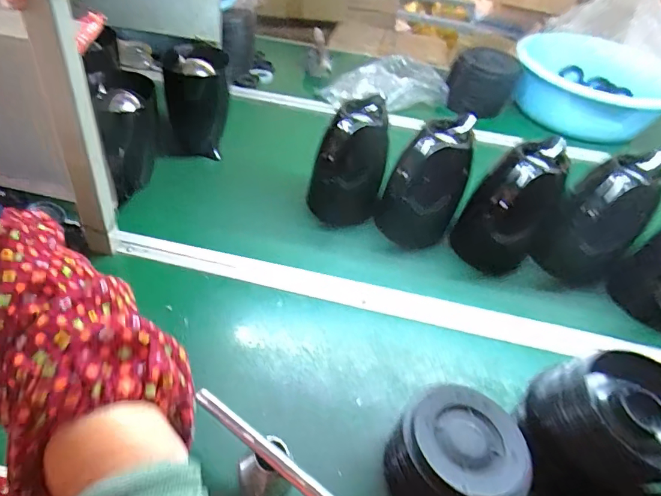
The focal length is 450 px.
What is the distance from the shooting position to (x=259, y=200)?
0.837 meters

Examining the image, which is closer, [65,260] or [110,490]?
[110,490]

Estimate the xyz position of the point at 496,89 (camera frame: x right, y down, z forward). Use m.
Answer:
(0.399, -0.396, 1.181)

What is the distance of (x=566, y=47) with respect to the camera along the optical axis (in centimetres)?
127.6

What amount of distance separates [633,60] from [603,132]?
29.1 centimetres

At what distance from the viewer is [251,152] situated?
912 millimetres

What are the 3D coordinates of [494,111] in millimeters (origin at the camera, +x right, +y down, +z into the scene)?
(406, -351, 1215)

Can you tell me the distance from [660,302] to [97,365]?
80.5cm

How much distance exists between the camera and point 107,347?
240 millimetres

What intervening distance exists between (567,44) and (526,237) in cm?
74.9

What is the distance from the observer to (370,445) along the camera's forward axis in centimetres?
57.3

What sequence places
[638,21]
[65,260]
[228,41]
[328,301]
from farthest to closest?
[638,21] > [228,41] > [328,301] > [65,260]

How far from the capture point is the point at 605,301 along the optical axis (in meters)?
0.837

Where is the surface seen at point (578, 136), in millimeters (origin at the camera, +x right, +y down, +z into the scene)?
(595, -279, 1207)

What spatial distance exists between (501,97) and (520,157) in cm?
55.6

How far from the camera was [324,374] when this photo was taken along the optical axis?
0.621 m

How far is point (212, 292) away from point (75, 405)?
17.82 inches

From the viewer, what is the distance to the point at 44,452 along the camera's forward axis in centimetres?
21.5

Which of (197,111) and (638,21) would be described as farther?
(638,21)

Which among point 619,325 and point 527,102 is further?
point 527,102

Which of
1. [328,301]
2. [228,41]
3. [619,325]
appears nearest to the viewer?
[328,301]

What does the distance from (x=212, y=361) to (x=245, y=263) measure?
177mm

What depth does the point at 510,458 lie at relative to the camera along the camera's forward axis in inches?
19.05
